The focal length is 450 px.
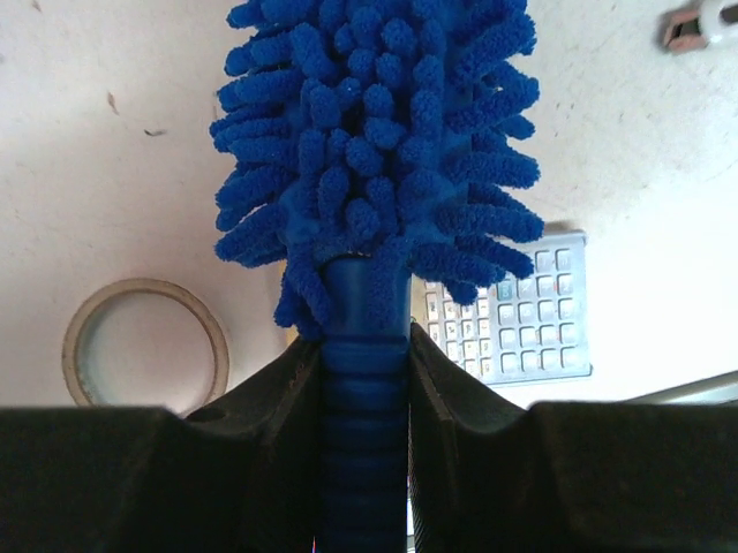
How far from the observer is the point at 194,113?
24.4 cm

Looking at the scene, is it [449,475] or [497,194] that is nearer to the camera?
[449,475]

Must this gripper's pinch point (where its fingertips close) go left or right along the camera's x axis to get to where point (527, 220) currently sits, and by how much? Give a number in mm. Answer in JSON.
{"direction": "right", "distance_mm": 40}

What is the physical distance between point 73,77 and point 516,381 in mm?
292

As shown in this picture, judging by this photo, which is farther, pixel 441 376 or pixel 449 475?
pixel 441 376

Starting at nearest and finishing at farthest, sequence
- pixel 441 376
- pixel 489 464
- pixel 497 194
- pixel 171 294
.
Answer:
pixel 489 464 < pixel 441 376 < pixel 497 194 < pixel 171 294

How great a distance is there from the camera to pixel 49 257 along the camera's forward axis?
25.0 centimetres

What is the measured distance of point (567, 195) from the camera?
9.72 inches

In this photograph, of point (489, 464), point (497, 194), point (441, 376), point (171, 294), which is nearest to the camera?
point (489, 464)

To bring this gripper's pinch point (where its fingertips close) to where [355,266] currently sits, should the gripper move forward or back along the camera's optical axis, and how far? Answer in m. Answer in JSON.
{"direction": "back", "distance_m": 0.036}

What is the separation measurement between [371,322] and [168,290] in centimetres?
16.8

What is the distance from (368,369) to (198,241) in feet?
0.556

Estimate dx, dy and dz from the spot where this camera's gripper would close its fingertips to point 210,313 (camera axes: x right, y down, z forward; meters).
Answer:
(-0.084, 0.003, 0.095)

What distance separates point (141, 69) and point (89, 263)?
0.359ft

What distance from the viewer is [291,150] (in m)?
0.117

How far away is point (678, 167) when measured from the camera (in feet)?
0.806

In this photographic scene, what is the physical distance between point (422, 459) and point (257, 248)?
0.228 ft

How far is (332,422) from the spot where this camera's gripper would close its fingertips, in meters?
0.041

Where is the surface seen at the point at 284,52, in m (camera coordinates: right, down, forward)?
(-0.023, -0.059, 0.119)

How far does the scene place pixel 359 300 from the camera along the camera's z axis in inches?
4.49

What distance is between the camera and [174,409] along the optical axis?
0.255 m

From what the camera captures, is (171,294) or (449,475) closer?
(449,475)

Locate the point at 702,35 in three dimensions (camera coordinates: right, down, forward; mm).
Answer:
(172, -125, 232)

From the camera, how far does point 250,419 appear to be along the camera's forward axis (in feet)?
0.235

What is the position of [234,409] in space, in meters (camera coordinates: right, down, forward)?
(-0.023, 0.023, 0.078)

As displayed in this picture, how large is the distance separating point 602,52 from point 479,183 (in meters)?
0.182

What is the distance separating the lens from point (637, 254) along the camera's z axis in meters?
0.249
